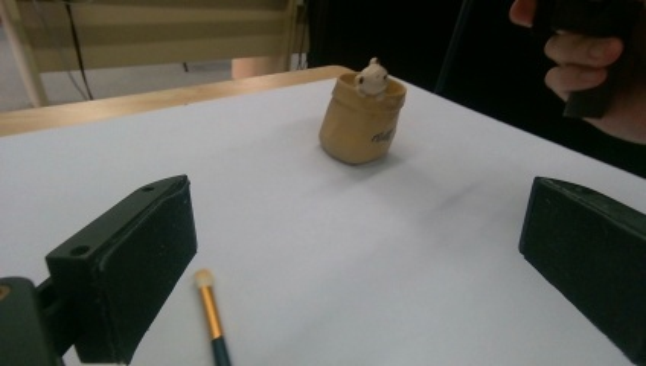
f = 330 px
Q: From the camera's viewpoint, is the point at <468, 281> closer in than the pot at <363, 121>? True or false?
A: True
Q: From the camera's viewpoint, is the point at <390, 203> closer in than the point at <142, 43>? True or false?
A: True
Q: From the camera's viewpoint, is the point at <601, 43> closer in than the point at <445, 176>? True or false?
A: True
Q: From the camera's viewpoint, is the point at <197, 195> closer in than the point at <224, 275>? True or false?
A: False
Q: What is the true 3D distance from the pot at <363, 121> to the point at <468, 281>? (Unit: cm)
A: 16.7 centimeters
